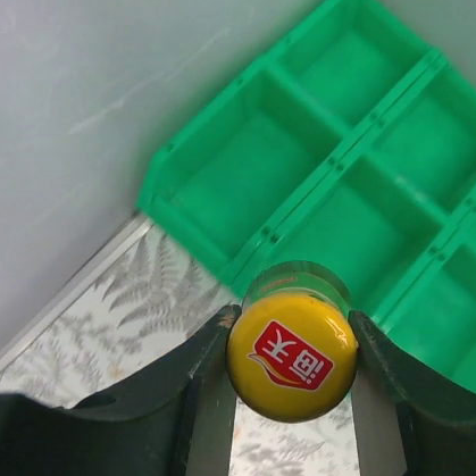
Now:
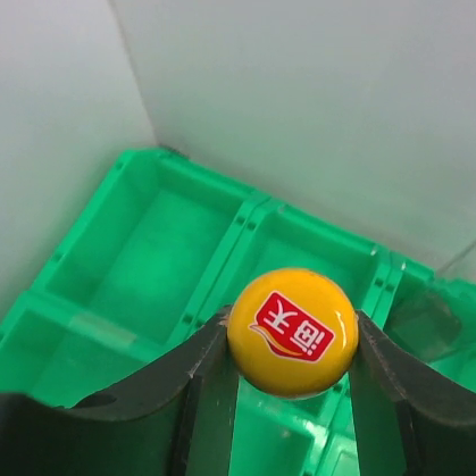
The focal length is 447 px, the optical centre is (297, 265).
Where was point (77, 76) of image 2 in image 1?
out of view
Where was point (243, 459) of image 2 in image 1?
[366, 246]
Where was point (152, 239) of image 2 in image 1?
[334, 66]
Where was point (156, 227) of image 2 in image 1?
[339, 58]
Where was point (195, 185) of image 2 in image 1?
[385, 31]
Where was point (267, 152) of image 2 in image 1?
[456, 17]
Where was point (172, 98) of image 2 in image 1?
out of view
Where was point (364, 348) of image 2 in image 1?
on the gripper
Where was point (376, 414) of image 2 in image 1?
on the gripper
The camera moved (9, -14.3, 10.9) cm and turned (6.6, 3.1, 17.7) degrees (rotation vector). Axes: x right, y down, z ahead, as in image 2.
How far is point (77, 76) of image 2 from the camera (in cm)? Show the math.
In image 1: out of view, so can't triangulate
Depth ≈ 31.0 cm
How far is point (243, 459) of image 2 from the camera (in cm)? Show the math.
In image 1: (366, 246)
Lens distortion: small
Without the rotation = (366, 246) rotated by (-6.6, -3.1, -17.7) degrees = (341, 280)
Parallax in y = 280 - 459 = -179 px
Pixels from centre = 280 - 265 = 15 px
Depth = (focal length · move down - pixels from centre · move ahead) / parallax = (447 · (-14.3) - 15 · 10.9) / (-179) = (-6392.1 - 163.5) / (-179) = -6555.6 / (-179) = 36.6 cm
